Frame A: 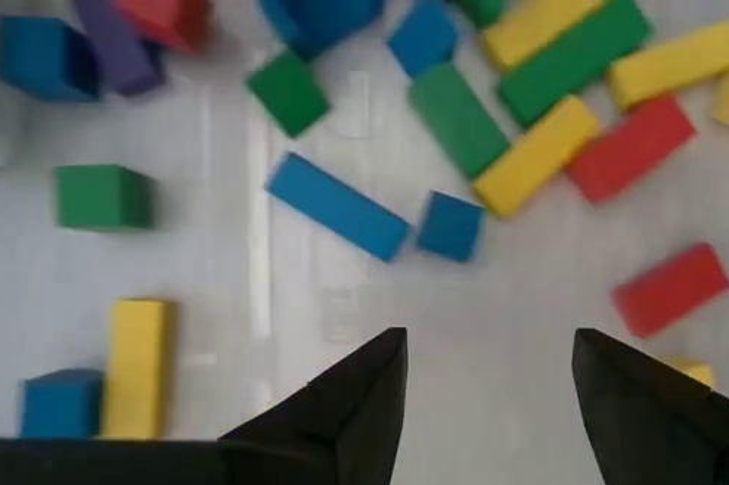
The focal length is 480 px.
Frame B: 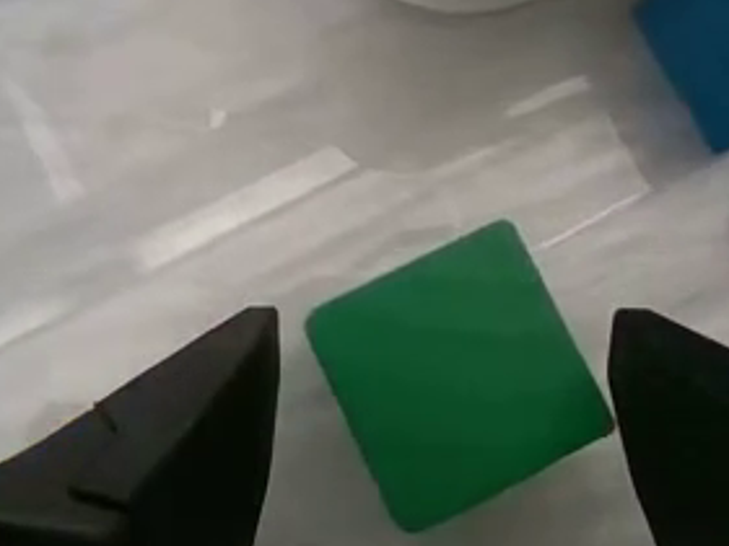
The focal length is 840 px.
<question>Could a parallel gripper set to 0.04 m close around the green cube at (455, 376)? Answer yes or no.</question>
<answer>yes</answer>
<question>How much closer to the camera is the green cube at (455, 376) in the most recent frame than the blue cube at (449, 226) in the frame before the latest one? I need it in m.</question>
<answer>0.138 m</answer>
